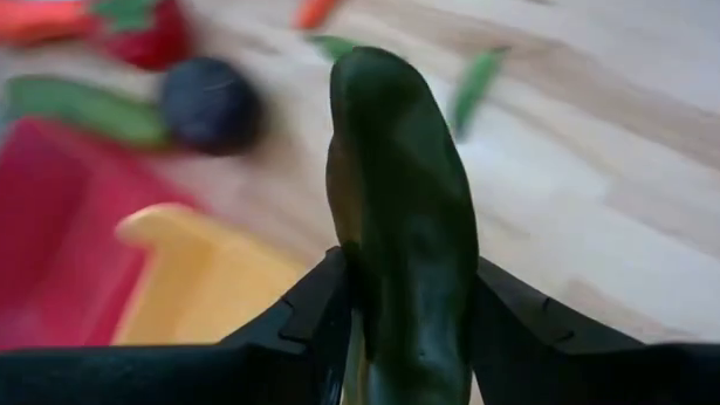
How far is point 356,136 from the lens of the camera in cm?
8.5

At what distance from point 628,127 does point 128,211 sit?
0.348m

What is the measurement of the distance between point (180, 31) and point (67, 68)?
0.147 metres

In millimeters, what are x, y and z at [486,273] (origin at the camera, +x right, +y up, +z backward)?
(29, -16, -86)

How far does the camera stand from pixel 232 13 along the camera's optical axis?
285 millimetres

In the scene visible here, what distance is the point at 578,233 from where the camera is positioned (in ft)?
0.694

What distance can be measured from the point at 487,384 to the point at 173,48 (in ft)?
0.916

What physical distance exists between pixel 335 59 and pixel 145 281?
18.7 cm

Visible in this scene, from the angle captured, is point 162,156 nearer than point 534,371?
No

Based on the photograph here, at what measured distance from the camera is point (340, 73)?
0.088m

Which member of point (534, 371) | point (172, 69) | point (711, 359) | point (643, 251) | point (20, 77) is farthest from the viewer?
point (20, 77)

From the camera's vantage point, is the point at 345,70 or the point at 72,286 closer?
the point at 345,70

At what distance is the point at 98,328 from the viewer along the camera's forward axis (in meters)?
0.301

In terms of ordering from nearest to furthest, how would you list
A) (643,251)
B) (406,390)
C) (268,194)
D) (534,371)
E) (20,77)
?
(534,371), (406,390), (643,251), (268,194), (20,77)

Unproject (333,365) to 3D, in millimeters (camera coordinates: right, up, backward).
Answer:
(-5, -33, -76)

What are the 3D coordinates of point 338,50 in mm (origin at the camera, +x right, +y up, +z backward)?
(-14, 103, -257)

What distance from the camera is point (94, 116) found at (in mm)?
264

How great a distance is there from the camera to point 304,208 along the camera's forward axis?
10.20 inches

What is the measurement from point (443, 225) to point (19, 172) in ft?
1.031

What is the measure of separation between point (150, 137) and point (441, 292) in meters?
0.251

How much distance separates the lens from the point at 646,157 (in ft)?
0.670

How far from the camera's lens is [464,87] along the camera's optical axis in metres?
0.234

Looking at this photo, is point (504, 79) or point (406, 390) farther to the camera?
point (504, 79)
